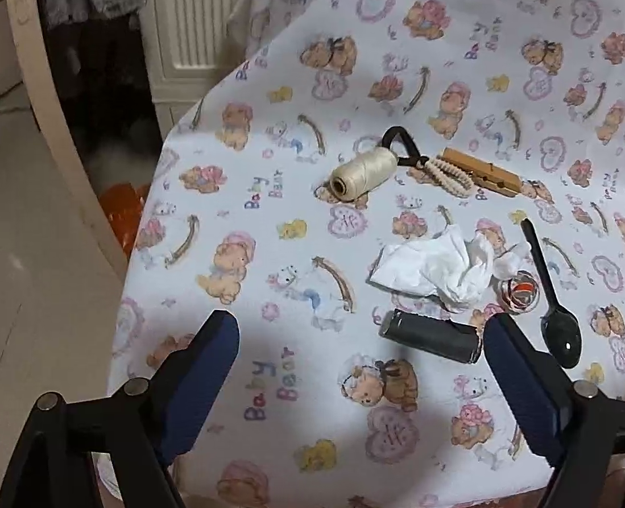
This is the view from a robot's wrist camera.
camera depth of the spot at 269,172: 0.244 metres.
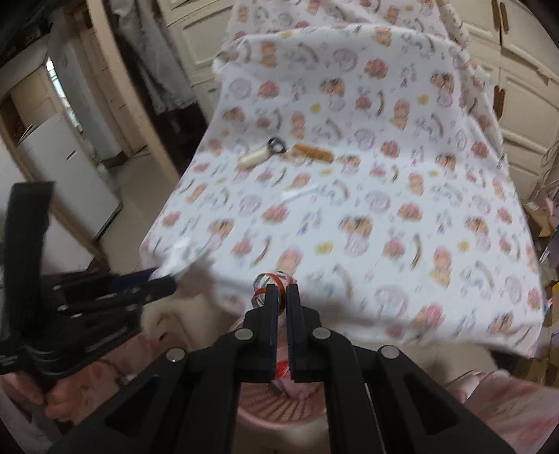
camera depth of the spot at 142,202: 1.198 metres.
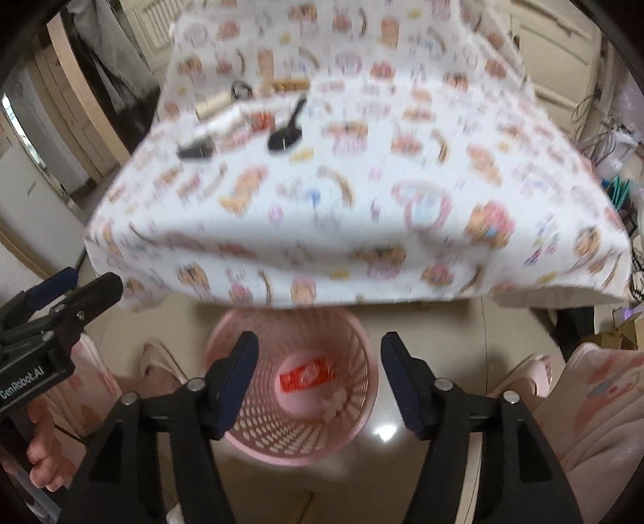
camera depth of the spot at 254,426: 0.313 metres.
